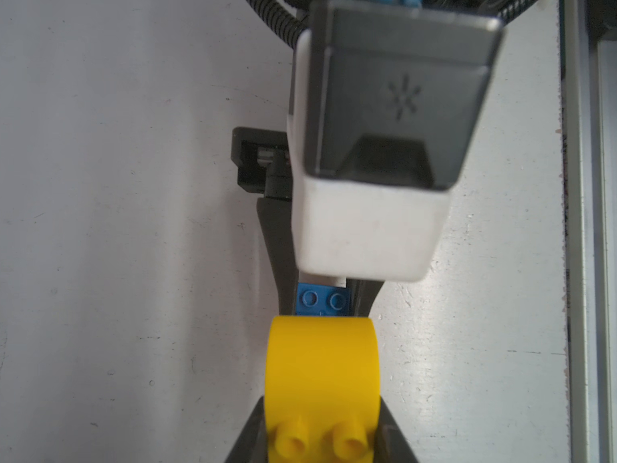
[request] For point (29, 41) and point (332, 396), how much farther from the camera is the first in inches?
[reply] 5.3 inches
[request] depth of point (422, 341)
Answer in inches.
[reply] 7.5 inches
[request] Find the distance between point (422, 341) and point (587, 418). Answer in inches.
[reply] 5.0 inches
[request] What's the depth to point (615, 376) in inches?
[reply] 7.5 inches
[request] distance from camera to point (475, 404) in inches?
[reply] 7.4 inches
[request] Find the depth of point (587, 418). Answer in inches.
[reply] 7.4 inches
